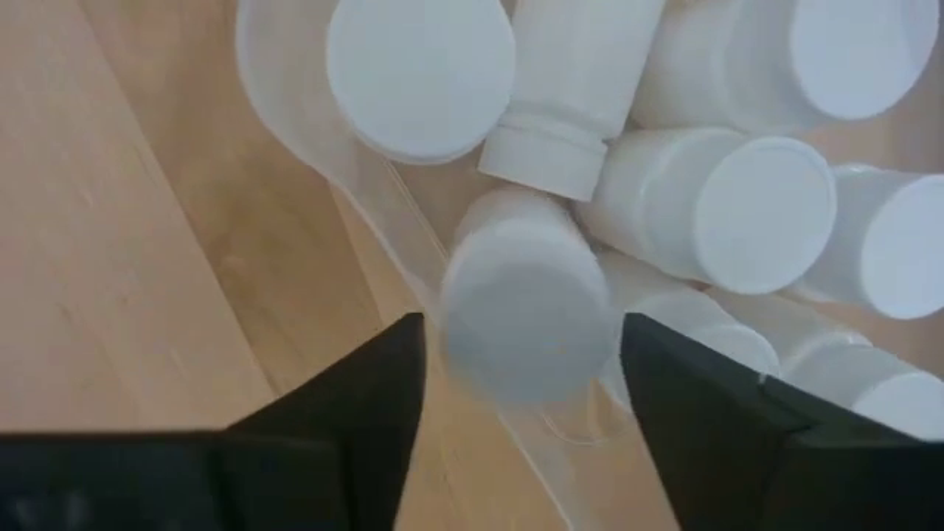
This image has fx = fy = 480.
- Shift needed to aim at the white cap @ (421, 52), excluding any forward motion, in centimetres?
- Left: 2.0 centimeters, up: 6.2 centimeters.
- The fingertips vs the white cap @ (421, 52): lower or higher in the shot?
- Lower.
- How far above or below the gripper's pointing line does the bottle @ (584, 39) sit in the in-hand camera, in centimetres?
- Up: 6.8 centimeters.
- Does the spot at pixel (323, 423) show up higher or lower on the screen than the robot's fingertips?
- Lower.
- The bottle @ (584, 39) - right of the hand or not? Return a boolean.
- True
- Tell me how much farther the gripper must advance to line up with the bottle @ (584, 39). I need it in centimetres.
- 4.5 centimeters.
